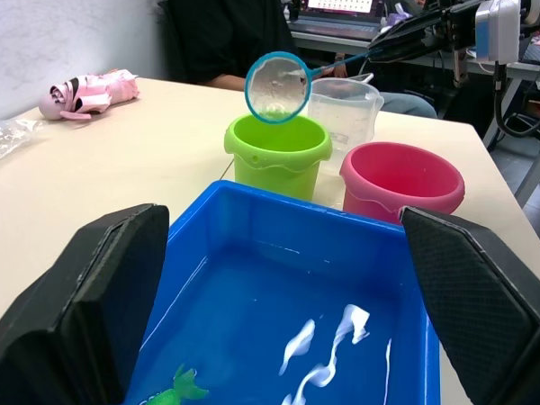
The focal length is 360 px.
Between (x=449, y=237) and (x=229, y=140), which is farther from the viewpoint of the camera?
(x=229, y=140)

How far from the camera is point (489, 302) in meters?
0.064

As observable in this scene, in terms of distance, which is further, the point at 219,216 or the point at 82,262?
the point at 219,216

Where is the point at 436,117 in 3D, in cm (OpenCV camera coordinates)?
(40.3, -20.7, 84.6)

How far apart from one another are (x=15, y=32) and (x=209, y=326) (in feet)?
2.108

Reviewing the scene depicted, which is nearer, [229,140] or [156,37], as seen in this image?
[229,140]

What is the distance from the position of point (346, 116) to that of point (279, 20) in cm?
73.8

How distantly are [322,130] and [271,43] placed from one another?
0.760m

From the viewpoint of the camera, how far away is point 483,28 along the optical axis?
283 mm

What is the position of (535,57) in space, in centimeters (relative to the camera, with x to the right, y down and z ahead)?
(83.9, -45.8, 108.1)

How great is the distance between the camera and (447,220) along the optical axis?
8.0 cm

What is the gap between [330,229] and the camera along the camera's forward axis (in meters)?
0.296

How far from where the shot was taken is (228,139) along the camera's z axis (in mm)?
357

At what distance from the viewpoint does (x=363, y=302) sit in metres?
0.299

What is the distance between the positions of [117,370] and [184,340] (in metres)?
0.211

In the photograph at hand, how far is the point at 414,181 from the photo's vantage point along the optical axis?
0.369 meters

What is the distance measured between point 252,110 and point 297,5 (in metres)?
1.299

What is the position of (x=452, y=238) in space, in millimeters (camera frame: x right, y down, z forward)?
(39, 8, 75)

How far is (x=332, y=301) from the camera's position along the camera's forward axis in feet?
0.983

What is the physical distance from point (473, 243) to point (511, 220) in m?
0.444

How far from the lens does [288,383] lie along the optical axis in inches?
9.40

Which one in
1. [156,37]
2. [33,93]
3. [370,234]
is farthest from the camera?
[156,37]

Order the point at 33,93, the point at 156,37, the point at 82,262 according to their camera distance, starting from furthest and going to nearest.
the point at 156,37 → the point at 33,93 → the point at 82,262
